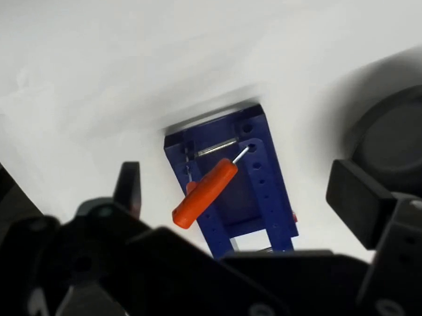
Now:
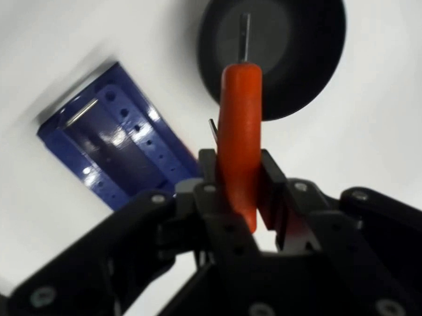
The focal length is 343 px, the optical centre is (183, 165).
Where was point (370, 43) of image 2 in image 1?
out of view
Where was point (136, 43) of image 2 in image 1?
[288, 98]
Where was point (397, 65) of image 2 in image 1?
out of view
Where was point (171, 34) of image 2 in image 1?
[323, 102]
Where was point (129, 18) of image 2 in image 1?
[294, 74]
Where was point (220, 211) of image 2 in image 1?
on the gripper
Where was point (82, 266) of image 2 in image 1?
on the gripper
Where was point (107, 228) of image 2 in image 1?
on the gripper
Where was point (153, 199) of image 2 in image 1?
on the gripper
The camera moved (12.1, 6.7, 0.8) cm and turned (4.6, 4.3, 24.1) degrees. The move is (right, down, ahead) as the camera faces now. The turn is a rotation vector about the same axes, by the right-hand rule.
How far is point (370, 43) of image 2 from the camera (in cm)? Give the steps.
Match in image 1: out of view, so can't triangulate
Depth ≈ 48.1 cm
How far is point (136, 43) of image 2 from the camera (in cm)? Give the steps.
Match in image 1: (288, 98)
Lens distortion: small
Without the rotation = (288, 98) rotated by (-4.6, -4.3, -24.1) degrees = (230, 96)
Shift in x = 230 - 136 = 94 px
Pixels from centre = 230 - 183 = 47 px
Depth = (focal length · move right - pixels from centre · move ahead) / shift = (343 · 12.1 - 47 · 0.8) / 94 = (4150.3 - 37.6) / 94 = 4112.7 / 94 = 43.8 cm
